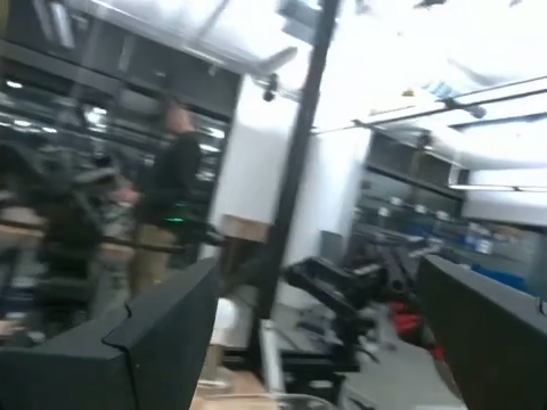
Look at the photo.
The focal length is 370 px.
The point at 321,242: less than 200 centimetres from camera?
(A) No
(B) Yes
A
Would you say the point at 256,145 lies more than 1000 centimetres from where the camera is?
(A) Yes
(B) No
B
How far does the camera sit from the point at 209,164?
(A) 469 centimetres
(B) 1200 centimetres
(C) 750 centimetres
A
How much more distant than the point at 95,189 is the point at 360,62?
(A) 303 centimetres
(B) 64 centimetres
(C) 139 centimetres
A
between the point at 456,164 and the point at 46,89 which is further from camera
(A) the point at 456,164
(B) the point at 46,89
A
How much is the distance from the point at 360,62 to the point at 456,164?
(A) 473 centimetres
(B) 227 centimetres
B
